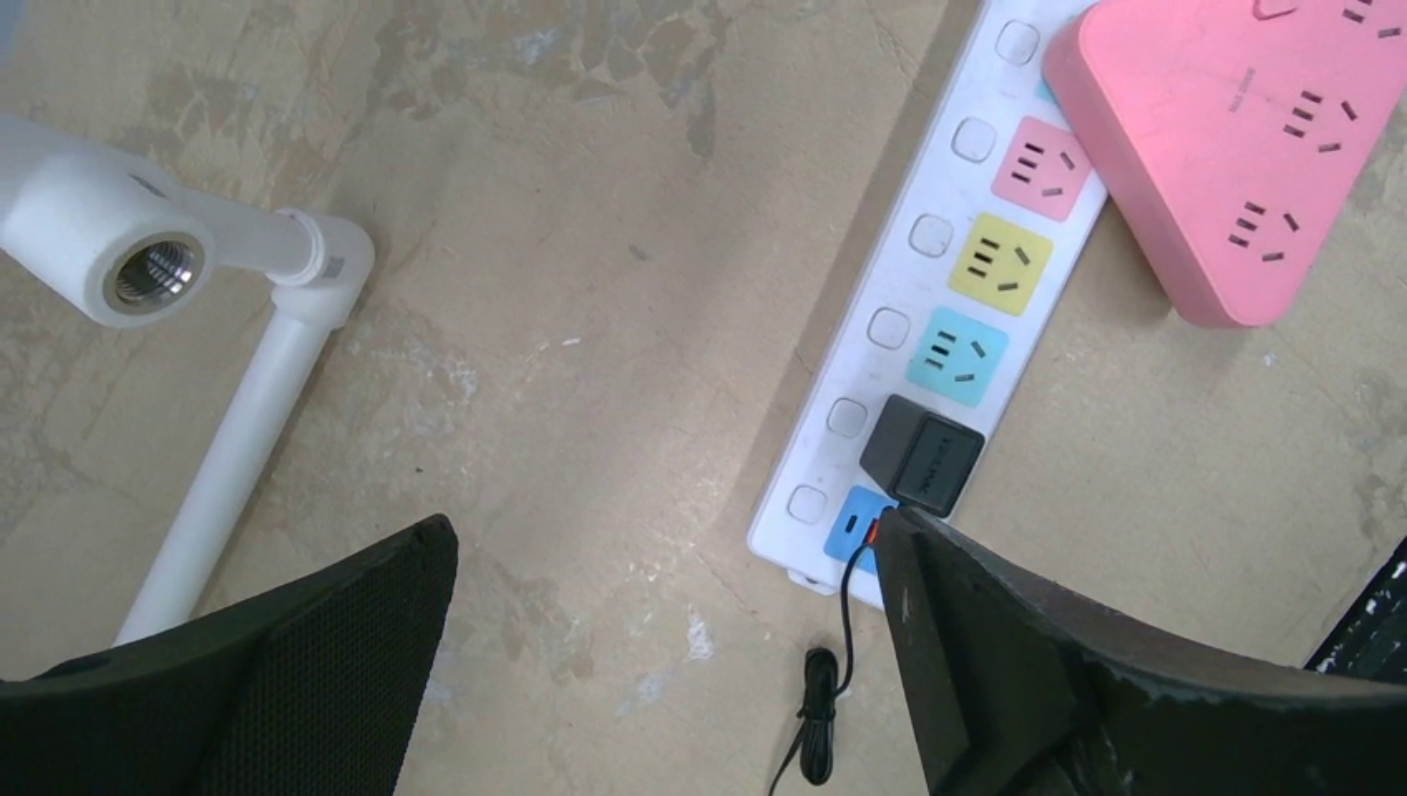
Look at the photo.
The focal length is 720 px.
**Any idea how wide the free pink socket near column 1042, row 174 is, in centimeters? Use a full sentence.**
The free pink socket near column 1042, row 174 has a width of 3.4 cm.

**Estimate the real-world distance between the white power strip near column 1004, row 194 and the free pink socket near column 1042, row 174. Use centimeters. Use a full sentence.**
The white power strip near column 1004, row 194 and the free pink socket near column 1042, row 174 sit about 1.7 cm from each other.

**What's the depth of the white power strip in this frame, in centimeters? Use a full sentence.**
The distance from the camera to the white power strip is 29.2 cm.

